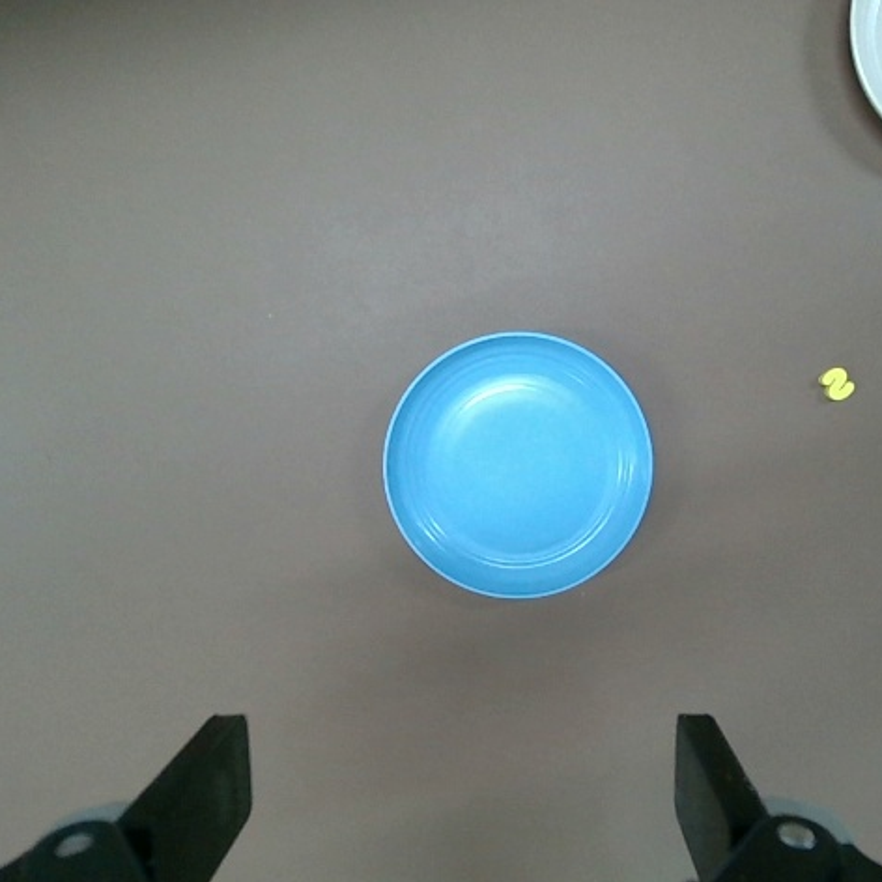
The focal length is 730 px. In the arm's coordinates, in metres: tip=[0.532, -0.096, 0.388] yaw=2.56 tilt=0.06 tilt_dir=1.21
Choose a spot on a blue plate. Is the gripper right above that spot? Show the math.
Blue plate: at (518, 456)
Spot straight below the gripper: (490, 463)
Offset right in the image ≈ 0.021 m
Offset up in the image ≈ 0.006 m
Image right, in the arm's axes = (cos(yaw), sin(yaw)) = (cos(2.56), sin(2.56)) = (-0.836, 0.549)
Image up, in the arm's axes = (-sin(yaw), cos(yaw)) = (-0.549, -0.836)
Move = offset right × image right + offset up × image up = 0.021 × (-0.836, 0.549) + 0.006 × (-0.549, -0.836) = (-0.021, 0.007) m
Target = tip + move = (0.532, -0.096) + (-0.021, 0.007) = (0.511, -0.089) m
Length of the move = √((-0.021)² + 0.007²) = 0.022 m
Lined up (within 0.02 m)? 0.022 ≥ 0.02, so no
